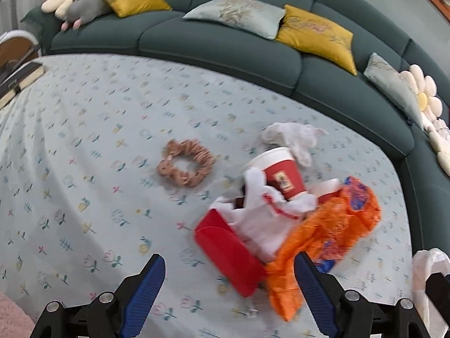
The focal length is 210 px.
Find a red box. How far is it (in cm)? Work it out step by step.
Pixel: (217, 238)
Edge pixels: (201, 221), (257, 286)
Size in pixels = sqrt((257 - 201)^2 + (286 - 221)^2) = 86 px
True size ≈ 9.0 cm
Distance = focal length * true size / size in pixels = 210 * 9.0 / 86 = 22.0 cm
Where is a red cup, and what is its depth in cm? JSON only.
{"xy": [278, 164], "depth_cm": 26.2}
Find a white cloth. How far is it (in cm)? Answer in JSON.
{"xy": [299, 137], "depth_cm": 30.4}
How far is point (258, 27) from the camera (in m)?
0.669
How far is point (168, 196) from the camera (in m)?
0.250
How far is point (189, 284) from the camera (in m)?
0.207
